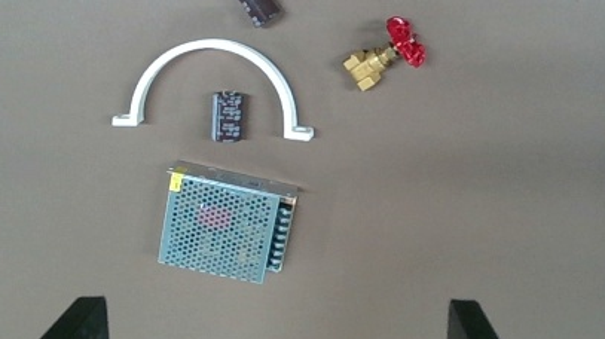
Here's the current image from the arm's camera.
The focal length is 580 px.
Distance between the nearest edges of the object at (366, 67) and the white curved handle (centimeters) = 5.7 cm
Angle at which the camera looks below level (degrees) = 73 degrees
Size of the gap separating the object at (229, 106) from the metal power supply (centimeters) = 3.0 cm
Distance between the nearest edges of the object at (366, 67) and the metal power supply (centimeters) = 12.0 cm
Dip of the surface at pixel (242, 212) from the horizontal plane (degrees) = 3 degrees
